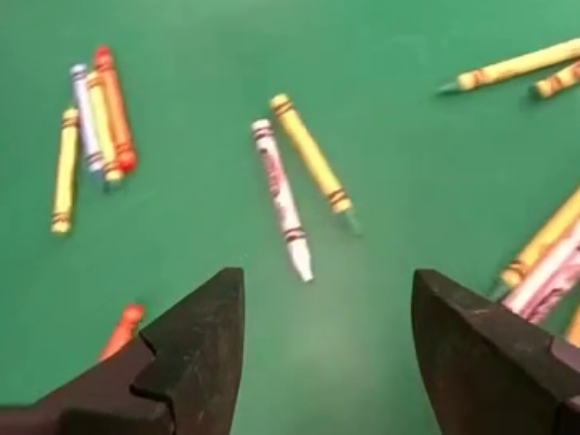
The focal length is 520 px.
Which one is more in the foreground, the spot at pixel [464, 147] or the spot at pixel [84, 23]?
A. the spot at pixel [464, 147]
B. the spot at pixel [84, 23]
A. the spot at pixel [464, 147]
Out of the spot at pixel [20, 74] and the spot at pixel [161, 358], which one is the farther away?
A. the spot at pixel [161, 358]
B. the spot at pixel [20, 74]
B. the spot at pixel [20, 74]
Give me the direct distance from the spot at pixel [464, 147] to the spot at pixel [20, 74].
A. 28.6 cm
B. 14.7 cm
A. 28.6 cm
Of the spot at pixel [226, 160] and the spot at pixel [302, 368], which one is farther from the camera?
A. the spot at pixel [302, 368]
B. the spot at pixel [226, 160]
B. the spot at pixel [226, 160]
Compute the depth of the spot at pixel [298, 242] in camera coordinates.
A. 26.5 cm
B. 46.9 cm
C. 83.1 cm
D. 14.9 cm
A. 26.5 cm
